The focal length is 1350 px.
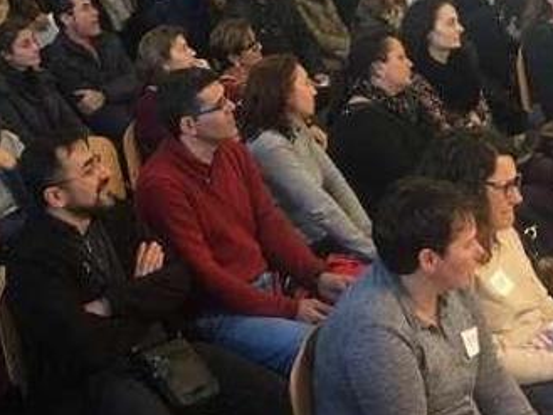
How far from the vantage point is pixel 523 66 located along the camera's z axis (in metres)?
5.27

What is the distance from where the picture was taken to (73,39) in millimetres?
5896

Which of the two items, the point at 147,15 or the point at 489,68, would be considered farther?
the point at 147,15

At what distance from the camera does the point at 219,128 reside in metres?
3.60

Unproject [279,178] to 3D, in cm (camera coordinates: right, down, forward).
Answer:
(1, -9, 399)

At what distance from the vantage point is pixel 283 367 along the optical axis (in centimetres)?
342

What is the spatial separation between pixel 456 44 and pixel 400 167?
2.86 feet

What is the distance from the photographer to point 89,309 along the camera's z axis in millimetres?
3153

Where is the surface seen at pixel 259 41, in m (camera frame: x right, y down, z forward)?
(-0.08, -0.78, 6.26)

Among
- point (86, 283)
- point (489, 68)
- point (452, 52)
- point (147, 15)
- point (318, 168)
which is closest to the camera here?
point (86, 283)

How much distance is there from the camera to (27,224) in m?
3.17

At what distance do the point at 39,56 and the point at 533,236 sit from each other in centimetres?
263

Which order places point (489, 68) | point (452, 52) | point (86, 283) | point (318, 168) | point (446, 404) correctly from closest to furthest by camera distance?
point (446, 404) < point (86, 283) < point (318, 168) < point (452, 52) < point (489, 68)

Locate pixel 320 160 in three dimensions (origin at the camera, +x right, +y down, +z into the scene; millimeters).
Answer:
(135, -146, 4165)

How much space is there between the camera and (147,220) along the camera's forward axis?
11.7 feet

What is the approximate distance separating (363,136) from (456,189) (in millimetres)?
1743

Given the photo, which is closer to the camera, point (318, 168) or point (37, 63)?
point (318, 168)

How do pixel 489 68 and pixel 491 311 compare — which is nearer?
pixel 491 311

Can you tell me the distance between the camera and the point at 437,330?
2.68 metres

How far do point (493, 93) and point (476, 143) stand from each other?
2.98 meters

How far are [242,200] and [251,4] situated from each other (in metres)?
2.96

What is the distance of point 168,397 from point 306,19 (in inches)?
142

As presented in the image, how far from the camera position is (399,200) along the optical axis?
2608 mm
